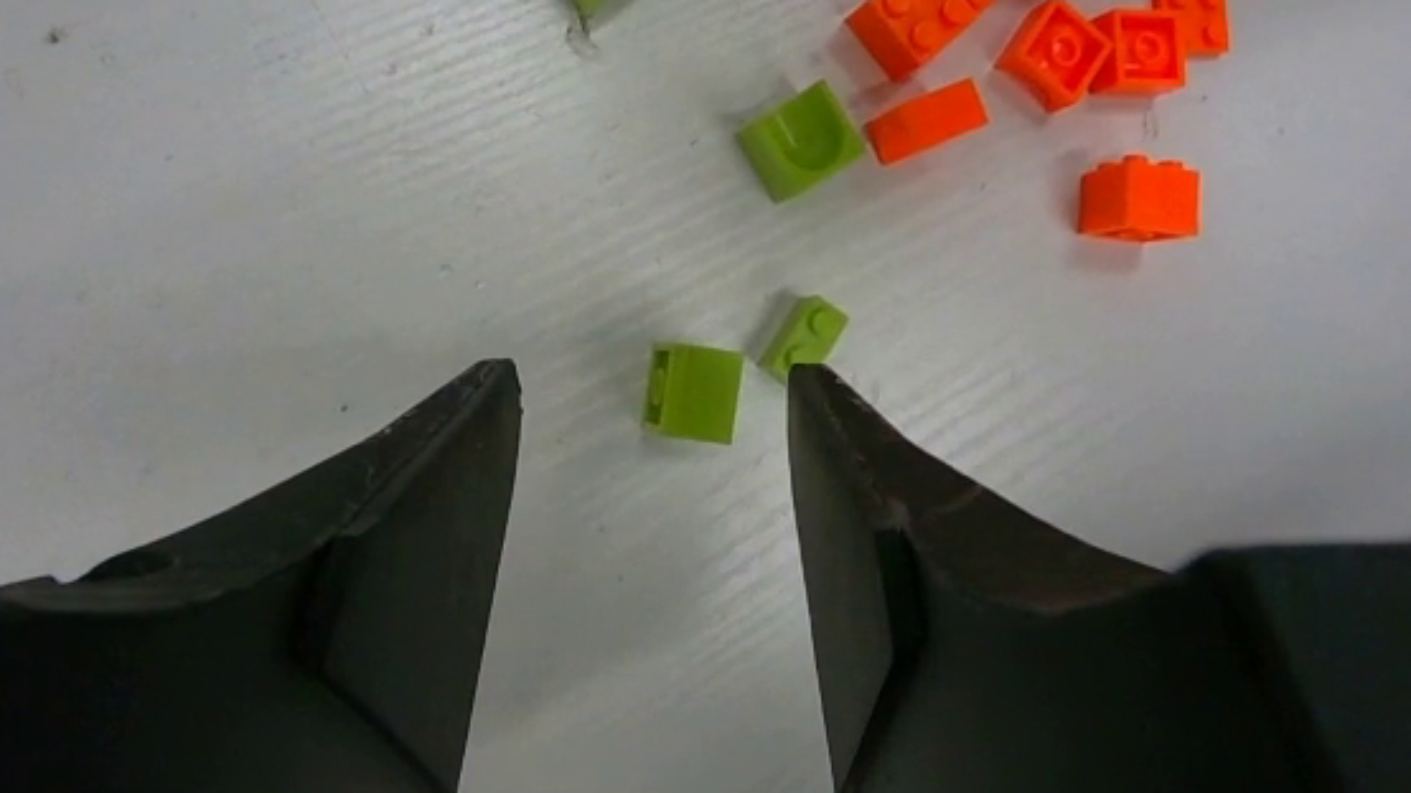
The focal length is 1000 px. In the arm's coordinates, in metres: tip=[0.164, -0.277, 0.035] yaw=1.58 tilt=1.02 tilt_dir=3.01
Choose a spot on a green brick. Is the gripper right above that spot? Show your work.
Green brick: pixel (697, 395)
Going straight down, the gripper lands at: (638, 384)
Error right in the image ≈ 0.009 m
Error up in the image ≈ -0.002 m
Image right, in the arm's axes = (cos(yaw), sin(yaw)) = (cos(1.58), sin(1.58)) = (-0.009, 1.000)
Image up, in the arm's axes = (-sin(yaw), cos(yaw)) = (-1.000, -0.009)
Move = error right × image right + error up × image up = 0.009 × (-0.009, 1.000) + (-0.002) × (-1.000, -0.009) = (0.002, 0.009) m
Target = tip + move = (0.164, -0.277) + (0.002, 0.009) = (0.166, -0.268) m
Distance to move = √(0.002² + 0.009²) = 0.009 m
Lined up (within 0.02 m)? 0.009 < 0.02, so yes
